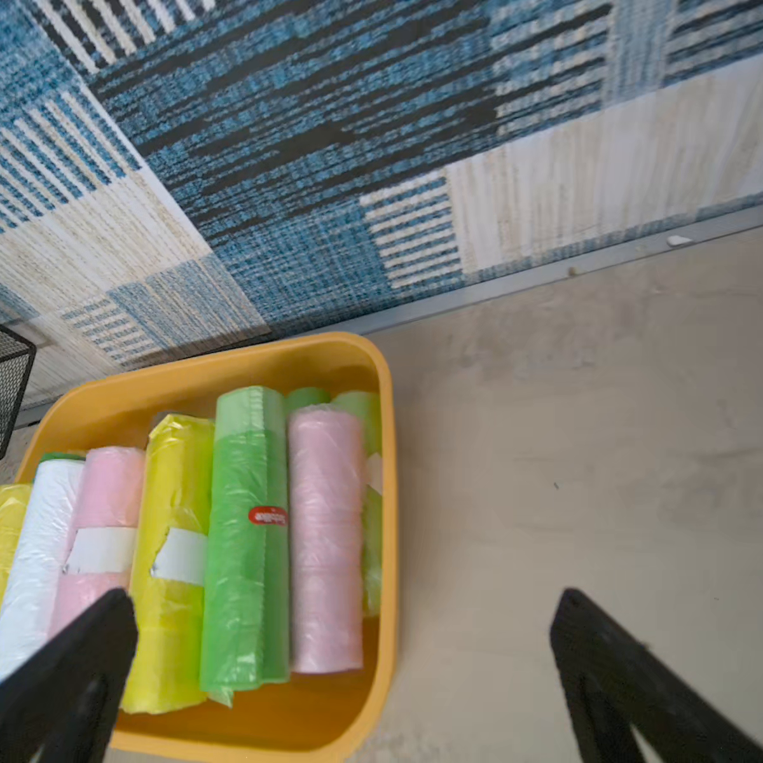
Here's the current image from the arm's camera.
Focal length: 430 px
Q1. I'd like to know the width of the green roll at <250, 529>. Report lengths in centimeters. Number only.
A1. 4.3

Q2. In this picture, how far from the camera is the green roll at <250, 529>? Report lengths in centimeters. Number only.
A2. 22.8

